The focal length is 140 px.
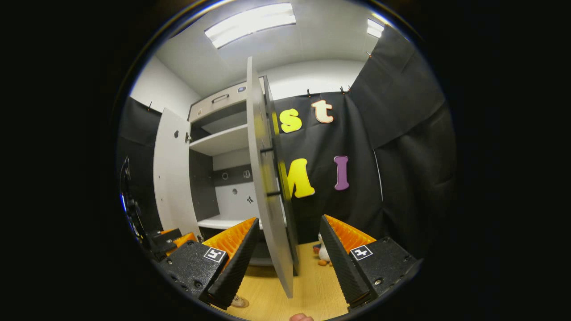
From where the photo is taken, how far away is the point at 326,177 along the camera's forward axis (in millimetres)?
1074

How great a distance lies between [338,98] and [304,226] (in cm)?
143.9

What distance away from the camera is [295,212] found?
105.8 centimetres

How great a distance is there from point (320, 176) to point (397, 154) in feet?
2.321

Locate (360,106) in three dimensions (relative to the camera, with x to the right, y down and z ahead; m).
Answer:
(0.737, -0.725, 1.020)

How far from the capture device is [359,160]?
105.9cm

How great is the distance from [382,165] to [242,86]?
127.3 centimetres

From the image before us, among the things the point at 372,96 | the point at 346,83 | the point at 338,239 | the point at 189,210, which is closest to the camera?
the point at 338,239

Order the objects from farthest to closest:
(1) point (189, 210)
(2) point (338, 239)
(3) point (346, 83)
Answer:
1. (3) point (346, 83)
2. (1) point (189, 210)
3. (2) point (338, 239)

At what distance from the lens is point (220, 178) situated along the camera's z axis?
2.765ft

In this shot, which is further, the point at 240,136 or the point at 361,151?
the point at 361,151

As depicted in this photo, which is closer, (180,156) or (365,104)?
(180,156)

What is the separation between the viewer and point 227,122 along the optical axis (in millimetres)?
776

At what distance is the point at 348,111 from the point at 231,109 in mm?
1082

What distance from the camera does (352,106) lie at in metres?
1.083

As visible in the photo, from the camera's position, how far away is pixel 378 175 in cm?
102.5

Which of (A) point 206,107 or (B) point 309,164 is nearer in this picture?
(A) point 206,107

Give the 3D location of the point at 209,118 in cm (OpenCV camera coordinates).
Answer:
(-46.8, -36.5, 66.2)

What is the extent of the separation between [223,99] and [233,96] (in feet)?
0.227

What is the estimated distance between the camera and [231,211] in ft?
2.678

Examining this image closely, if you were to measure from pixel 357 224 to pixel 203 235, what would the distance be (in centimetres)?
122.3

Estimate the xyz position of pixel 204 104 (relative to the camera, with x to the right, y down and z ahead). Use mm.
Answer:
(-503, -465, 607)

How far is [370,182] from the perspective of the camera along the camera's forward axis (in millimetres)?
1033
